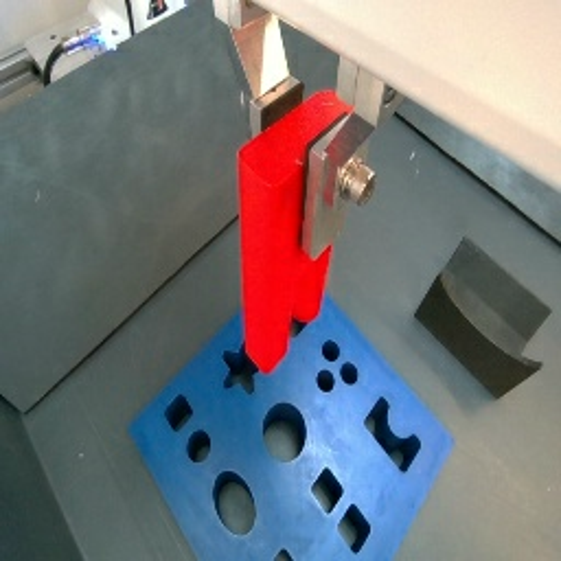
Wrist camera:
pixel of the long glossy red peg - x=275, y=255
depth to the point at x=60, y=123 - 0.36 metres
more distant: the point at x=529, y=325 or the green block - Green block not found
